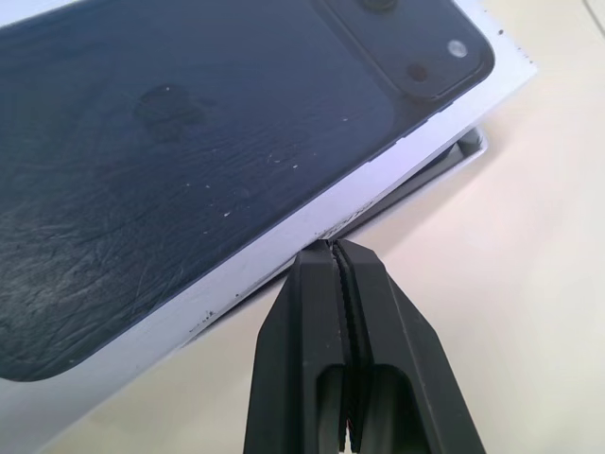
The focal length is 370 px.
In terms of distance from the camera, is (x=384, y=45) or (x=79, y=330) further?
(x=384, y=45)

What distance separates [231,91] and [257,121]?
1.2 centimetres

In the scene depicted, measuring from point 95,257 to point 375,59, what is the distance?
0.096 m

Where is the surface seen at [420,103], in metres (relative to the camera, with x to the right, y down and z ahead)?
(0.038, -0.038, 0.114)

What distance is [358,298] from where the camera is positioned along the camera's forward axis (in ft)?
0.228

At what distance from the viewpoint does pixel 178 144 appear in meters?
0.095

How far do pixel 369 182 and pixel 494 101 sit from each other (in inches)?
2.20

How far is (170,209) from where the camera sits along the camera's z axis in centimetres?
8.9

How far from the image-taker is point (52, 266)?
0.270 feet

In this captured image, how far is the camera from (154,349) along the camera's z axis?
8.3cm

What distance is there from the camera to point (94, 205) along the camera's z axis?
0.285ft

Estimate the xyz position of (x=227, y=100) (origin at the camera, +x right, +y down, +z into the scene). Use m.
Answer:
(-0.019, -0.034, 0.102)

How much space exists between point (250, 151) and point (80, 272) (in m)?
0.049

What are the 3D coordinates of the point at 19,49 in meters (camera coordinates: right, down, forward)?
(-0.074, -0.047, 0.098)

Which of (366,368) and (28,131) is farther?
(28,131)

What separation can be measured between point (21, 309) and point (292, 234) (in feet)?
0.207

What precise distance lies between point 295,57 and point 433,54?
0.046 meters

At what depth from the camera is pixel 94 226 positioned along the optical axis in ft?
0.280

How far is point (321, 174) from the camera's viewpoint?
10.0 cm

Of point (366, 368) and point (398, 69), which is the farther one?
point (398, 69)

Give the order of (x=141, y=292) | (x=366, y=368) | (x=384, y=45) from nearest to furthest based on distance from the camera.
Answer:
(x=366, y=368) < (x=141, y=292) < (x=384, y=45)

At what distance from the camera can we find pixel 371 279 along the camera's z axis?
75mm

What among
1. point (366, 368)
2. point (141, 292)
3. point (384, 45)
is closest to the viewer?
point (366, 368)
